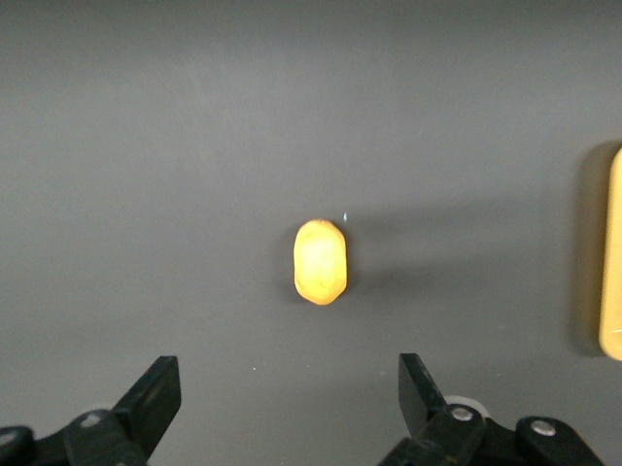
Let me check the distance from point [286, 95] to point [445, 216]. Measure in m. 0.220 meters
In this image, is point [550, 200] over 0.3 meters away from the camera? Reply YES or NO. YES
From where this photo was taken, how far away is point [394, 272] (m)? 0.441 meters
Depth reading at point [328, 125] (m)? 0.404 meters
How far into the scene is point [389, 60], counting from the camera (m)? 0.390 meters
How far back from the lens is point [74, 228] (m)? 0.424 meters
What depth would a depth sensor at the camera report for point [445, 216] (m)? 0.427 meters
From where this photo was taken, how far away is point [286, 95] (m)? 0.396 meters
